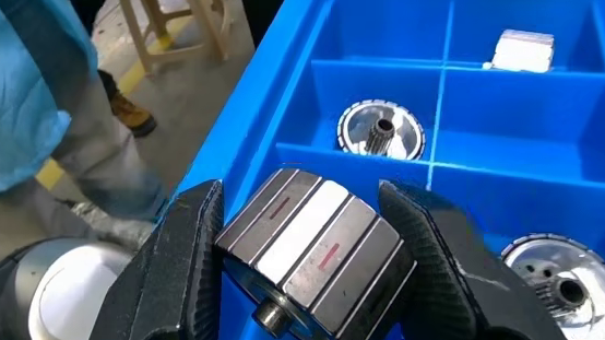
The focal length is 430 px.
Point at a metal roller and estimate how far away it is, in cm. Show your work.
Location: (323, 266)
Edge pixels: (238, 215), (395, 320)
Span in the image = √((395 − 238)² + (320 − 215)²) = 189 px
True span ≈ 3.4 cm
Depth = focal length × true span / span in the image = 430 × 3.4 / 189 = 7.7 cm
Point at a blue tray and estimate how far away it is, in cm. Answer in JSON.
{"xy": [445, 14], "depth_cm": 19.6}
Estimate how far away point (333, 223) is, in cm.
7.9
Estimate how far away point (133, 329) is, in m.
0.06
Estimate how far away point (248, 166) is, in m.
0.15
